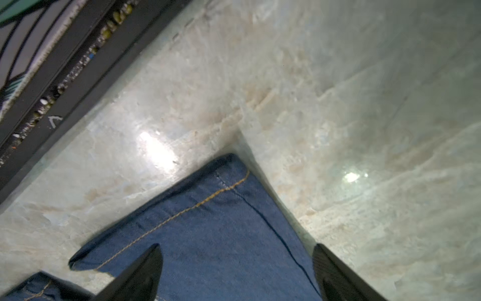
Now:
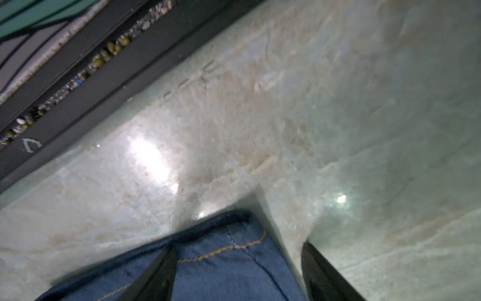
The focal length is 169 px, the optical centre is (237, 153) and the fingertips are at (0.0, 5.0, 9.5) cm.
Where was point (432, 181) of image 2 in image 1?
[426, 98]
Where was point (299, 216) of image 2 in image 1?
[303, 149]
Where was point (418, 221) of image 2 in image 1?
[415, 143]
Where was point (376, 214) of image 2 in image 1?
[375, 140]
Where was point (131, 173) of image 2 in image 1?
[150, 121]
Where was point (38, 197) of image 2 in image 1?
[73, 153]
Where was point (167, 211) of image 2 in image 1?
[184, 156]
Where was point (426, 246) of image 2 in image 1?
[425, 170]
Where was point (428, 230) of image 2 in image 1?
[425, 151]
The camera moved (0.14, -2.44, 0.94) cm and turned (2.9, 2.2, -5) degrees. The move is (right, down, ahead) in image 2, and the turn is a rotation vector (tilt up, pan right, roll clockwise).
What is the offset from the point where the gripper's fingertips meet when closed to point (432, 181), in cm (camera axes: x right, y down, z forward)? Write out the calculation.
Same point in image 1: (426, 98)
Lens distortion: small, but non-square pixels can throw off triangulation
Estimated depth: about 7.5 cm
Right of the camera = (x - centre x) * depth / focal length = (432 - 237) * 7.5 / 169 = 8.7 cm
Down from the camera = (y - centre y) * depth / focal length = (181 - 153) * 7.5 / 169 = 1.2 cm
Offset = (right, down, depth) - fingertips = (8.7, 1.2, 7.5) - (0.0, 5.0, 9.5) = (8.7, -3.8, -2.0) cm
Between the fingers? no
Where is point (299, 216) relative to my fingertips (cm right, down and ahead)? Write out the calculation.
Same point in image 1: (303, 149)
Lens distortion: small
With the camera's turn undone = (303, 149) rotated by (-2.9, -2.2, 5) degrees = (295, 163)
Disparity in y = 163 - 216 = -53 px
Pixels from centre = 163 - 153 = 10 px
Depth = (focal length * move down - pixels from centre * move ahead) / disparity = (169 * (-2.44) - 10 * 0.94) / (-53) = (-412.36 - 9.4) / (-53) = -421.76 / (-53) = 8.0 cm
Right of the camera: about 2.9 cm
Down from the camera: about 2.8 cm
Offset = (right, down, depth) - fingertips = (2.9, 2.8, 8.0) - (0.0, 5.0, 9.5) = (2.9, -2.2, -1.5) cm
Between the fingers? no
